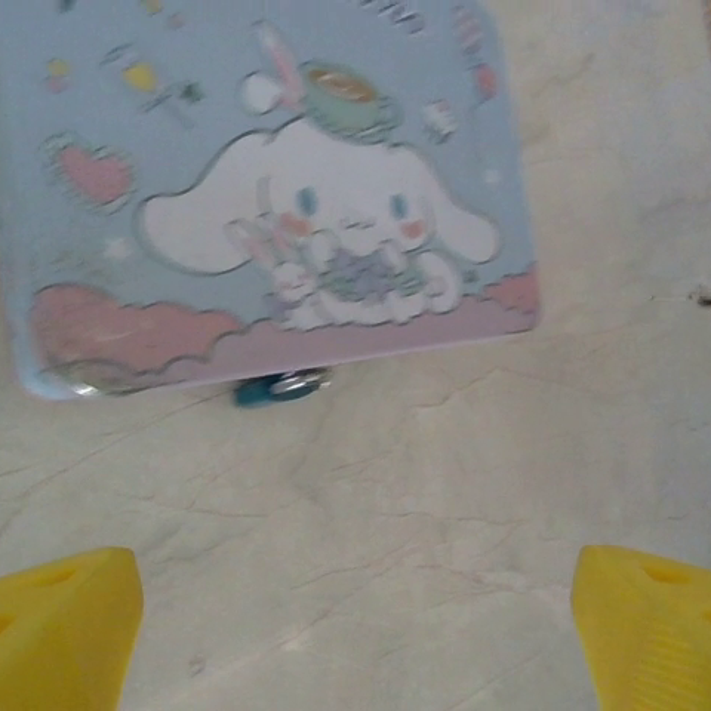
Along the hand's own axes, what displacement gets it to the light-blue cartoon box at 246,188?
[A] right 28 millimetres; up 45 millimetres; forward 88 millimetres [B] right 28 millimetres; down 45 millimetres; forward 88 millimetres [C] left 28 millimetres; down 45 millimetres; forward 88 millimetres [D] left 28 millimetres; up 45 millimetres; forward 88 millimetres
D
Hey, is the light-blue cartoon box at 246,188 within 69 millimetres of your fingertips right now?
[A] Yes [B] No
B
